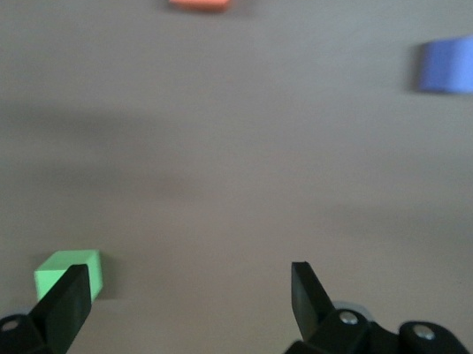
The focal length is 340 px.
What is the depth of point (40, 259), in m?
0.505
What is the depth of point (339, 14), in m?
0.420
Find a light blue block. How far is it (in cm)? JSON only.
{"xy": [458, 66], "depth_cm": 37.9}
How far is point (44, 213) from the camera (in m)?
0.489
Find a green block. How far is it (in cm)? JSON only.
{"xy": [62, 260], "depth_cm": 44.8}
